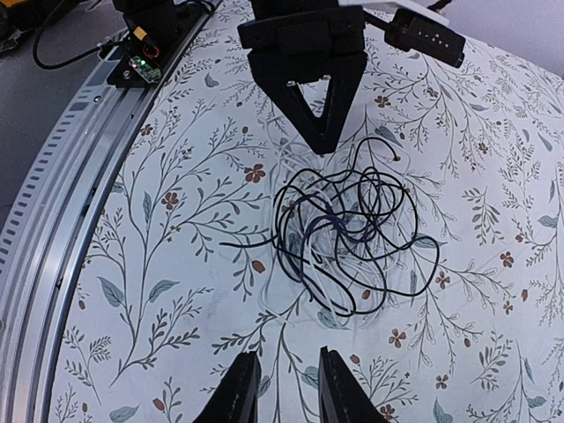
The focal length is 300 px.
Point (172, 391) and point (315, 87) differ in depth, and the closer of them is point (172, 391).
Relative to the camera, point (435, 113) sits at a depth of 30 centimetres.
The actual distance between point (315, 87) and point (438, 88) is close to 16 centimetres.
In terms of distance to the camera, between point (438, 88) and point (404, 366) the larger belongs to point (438, 88).
Point (257, 218) sits 24 centimetres from the camera.
The range from the camera to point (196, 68) is 32 centimetres.
